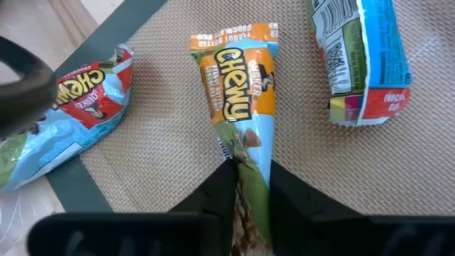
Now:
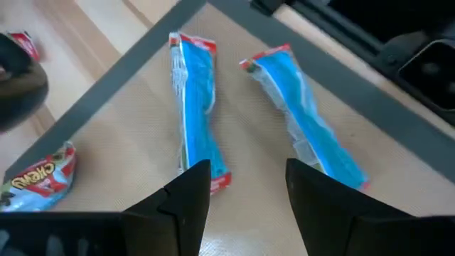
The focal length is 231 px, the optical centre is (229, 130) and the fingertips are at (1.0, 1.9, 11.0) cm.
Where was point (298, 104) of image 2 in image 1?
out of view
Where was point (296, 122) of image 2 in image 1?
out of view
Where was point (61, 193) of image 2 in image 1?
[112, 123]
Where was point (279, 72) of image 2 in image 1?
out of view
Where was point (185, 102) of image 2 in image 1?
out of view
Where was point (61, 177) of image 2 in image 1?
[115, 91]
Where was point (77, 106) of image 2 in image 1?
out of view
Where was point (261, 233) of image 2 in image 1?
out of view
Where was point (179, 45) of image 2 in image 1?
out of view
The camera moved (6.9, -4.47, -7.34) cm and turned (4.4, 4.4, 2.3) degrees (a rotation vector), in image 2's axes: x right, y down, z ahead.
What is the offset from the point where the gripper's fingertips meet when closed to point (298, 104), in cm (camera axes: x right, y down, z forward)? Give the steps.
Same point in image 1: out of view, so can't triangulate
Depth by eye ≈ 15.5 cm
Right of the camera = (x - centre x) × depth / focal length = (298 - 229) × 15.5 / 231 = 4.6 cm
Down from the camera = (y - centre y) × depth / focal length = (104 - 130) × 15.5 / 231 = -1.7 cm
From the fingertips = (right, down, depth) - fingertips = (4.6, -1.7, 15.5) - (1.0, 1.9, 11.0) = (3.6, -3.6, 4.5) cm
If I closed now, would that point be between the fingertips? no
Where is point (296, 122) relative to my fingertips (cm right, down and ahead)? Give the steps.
Same point in image 1: out of view, so can't triangulate
Depth by eye ≈ 15.0 cm
Right of the camera = (x - centre x) × depth / focal length = (296 - 229) × 15.0 / 231 = 4.4 cm
Down from the camera = (y - centre y) × depth / focal length = (122 - 130) × 15.0 / 231 = -0.5 cm
From the fingertips = (right, down, depth) - fingertips = (4.4, -0.5, 15.0) - (1.0, 1.9, 11.0) = (3.4, -2.4, 4.0) cm
If I closed now, would that point be between the fingertips? no
